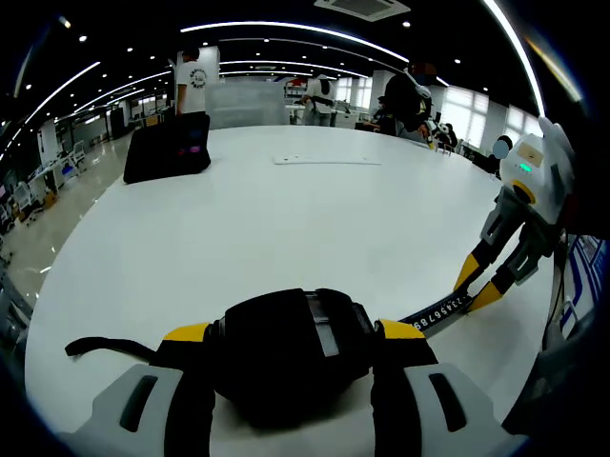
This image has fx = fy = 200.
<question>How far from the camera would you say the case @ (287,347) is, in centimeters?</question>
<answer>6.4 centimeters</answer>
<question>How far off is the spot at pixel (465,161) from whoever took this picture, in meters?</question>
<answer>1.137 meters</answer>
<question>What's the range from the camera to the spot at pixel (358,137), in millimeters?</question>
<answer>871 millimeters</answer>
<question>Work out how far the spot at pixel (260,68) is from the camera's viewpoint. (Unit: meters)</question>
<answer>4.767 meters</answer>
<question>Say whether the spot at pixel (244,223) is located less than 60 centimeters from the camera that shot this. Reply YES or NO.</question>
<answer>YES</answer>
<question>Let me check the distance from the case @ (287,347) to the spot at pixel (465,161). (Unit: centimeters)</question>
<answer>180.5 centimeters</answer>
